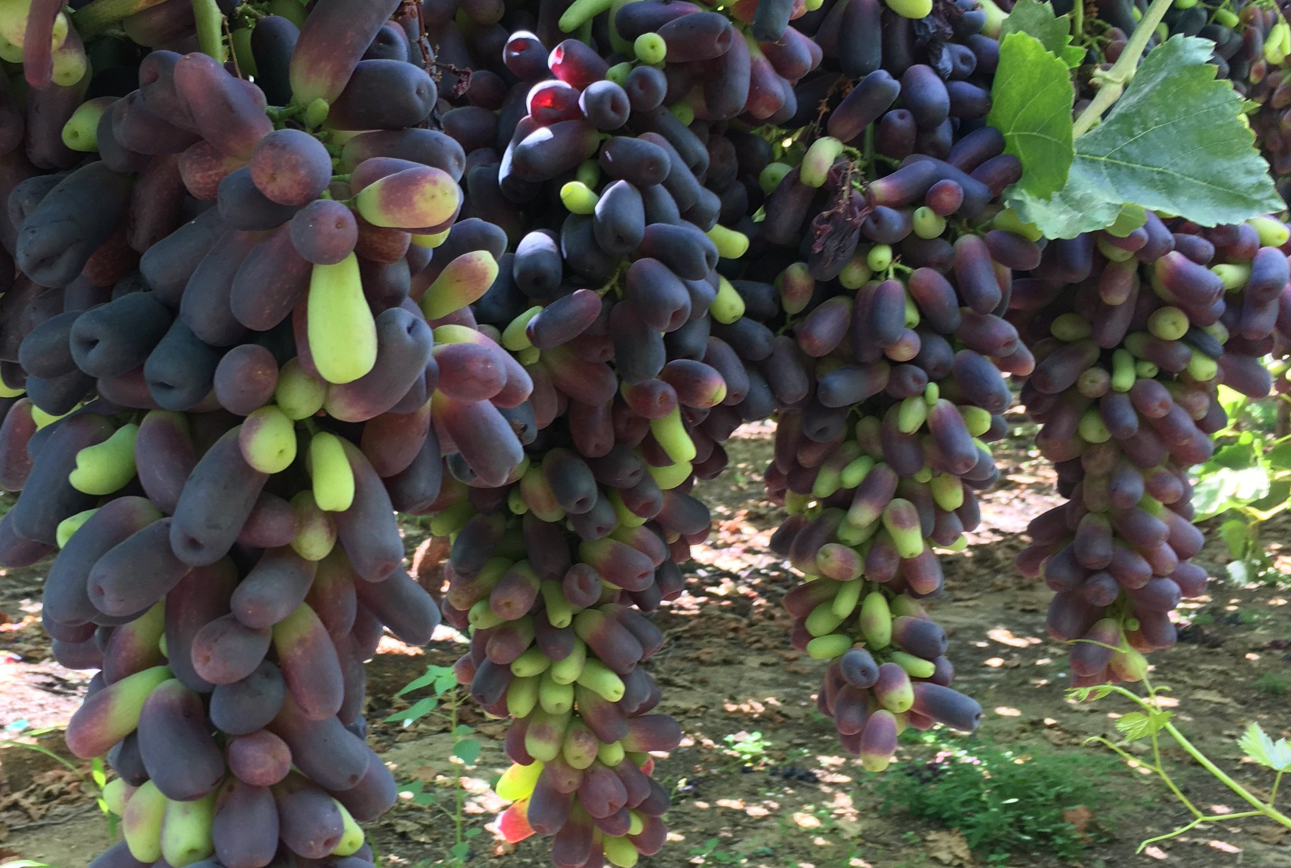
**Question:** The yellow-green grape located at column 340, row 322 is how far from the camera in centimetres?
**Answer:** 38.8 cm

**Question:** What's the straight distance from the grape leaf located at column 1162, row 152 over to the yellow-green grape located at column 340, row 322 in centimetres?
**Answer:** 38.5 cm

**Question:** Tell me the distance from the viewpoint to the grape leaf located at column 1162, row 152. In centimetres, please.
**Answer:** 63.3 cm

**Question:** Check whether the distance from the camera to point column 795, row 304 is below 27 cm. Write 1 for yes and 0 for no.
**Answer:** 0

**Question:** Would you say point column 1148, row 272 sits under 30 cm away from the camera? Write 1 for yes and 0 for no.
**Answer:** 0

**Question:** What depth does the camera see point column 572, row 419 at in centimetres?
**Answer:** 56.9 cm

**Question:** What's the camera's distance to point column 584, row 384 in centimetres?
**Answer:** 55.6 cm

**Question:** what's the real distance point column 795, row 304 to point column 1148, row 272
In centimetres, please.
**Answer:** 16.4 cm

